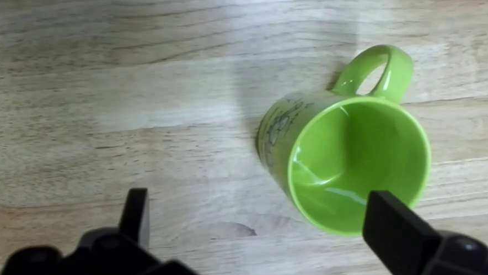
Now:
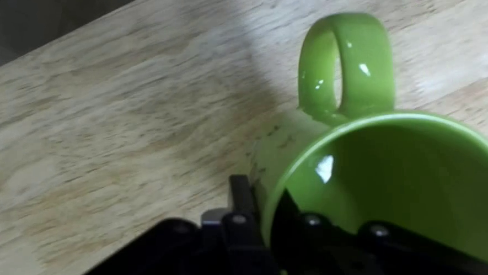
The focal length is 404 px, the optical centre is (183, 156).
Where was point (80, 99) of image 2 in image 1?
out of view
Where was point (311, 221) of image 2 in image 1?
on the gripper
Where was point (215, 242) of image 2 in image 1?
on the gripper
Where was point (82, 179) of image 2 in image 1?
out of view
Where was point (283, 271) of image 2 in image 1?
on the gripper
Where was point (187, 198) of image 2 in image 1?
out of view
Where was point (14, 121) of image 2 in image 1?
out of view
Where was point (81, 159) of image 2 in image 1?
out of view
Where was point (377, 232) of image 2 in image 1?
on the gripper
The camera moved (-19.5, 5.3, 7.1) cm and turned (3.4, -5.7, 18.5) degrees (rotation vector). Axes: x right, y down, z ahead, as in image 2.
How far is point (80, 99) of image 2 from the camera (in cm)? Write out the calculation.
In image 1: out of view, so can't triangulate
Depth ~ 27.0 cm
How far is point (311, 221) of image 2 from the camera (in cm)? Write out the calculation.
In image 1: it moves with the camera, so can't triangulate
Depth ~ 12.7 cm
